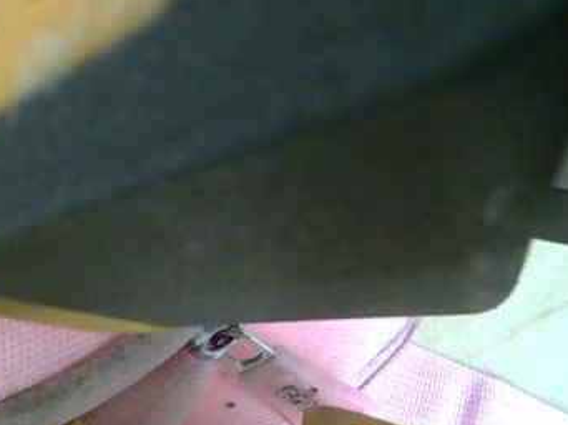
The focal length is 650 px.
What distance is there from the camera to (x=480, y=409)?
22.1cm

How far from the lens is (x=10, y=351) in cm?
7.1

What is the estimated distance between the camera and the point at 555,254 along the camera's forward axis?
247mm

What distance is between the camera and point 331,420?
86mm

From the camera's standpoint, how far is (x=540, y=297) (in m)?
0.24

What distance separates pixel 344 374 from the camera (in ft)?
0.67

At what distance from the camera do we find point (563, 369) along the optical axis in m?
0.23

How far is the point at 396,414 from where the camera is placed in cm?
21.3
